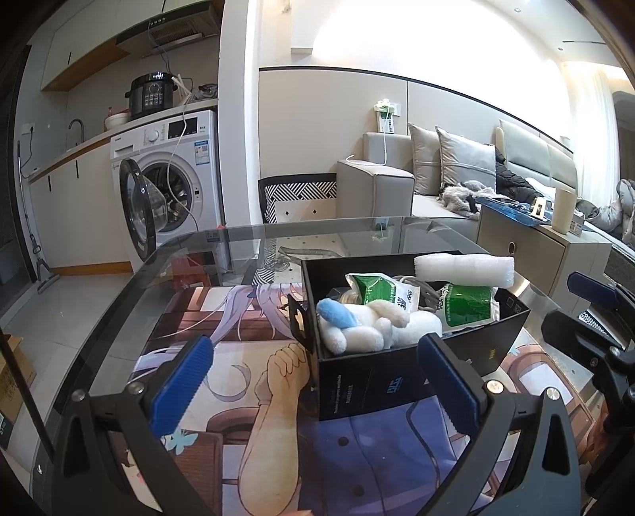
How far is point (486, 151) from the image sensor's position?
1.151 m

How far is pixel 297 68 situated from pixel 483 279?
67.43 inches

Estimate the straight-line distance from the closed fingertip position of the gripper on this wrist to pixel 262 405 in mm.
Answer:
93

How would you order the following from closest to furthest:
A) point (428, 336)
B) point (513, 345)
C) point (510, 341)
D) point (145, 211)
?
point (428, 336)
point (510, 341)
point (513, 345)
point (145, 211)

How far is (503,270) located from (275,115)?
1.616 m

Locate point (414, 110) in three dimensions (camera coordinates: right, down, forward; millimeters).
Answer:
(714, -1110, 1398)

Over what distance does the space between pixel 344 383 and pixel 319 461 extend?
0.208 ft

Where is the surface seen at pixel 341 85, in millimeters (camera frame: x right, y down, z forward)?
(171, -1193, 1305)

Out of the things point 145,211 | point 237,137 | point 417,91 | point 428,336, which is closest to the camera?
point 428,336

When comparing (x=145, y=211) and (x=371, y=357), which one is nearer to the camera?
(x=371, y=357)

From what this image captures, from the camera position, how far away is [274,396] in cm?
17.3

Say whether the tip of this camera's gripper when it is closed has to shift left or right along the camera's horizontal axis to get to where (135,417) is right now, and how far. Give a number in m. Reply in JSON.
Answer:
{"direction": "left", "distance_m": 0.052}

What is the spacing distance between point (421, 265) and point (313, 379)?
0.446ft

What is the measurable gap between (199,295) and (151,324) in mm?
80

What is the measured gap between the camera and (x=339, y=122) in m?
1.427

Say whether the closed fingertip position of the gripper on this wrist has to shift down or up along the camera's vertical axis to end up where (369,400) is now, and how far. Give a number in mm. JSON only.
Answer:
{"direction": "down", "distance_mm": 59}

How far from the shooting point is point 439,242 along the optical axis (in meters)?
0.514

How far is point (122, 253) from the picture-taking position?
120.0 cm

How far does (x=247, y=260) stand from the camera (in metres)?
0.409

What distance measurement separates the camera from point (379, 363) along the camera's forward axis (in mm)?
127

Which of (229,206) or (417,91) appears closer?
(229,206)

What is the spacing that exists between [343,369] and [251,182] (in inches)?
47.18

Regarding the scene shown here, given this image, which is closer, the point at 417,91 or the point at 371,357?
the point at 371,357

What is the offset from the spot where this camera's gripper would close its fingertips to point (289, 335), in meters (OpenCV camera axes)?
(-0.026, 0.037, 0.106)

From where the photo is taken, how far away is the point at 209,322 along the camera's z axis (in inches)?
9.88

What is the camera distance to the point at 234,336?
23.4 cm

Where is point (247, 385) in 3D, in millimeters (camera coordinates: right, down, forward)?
(-58, 102, 182)
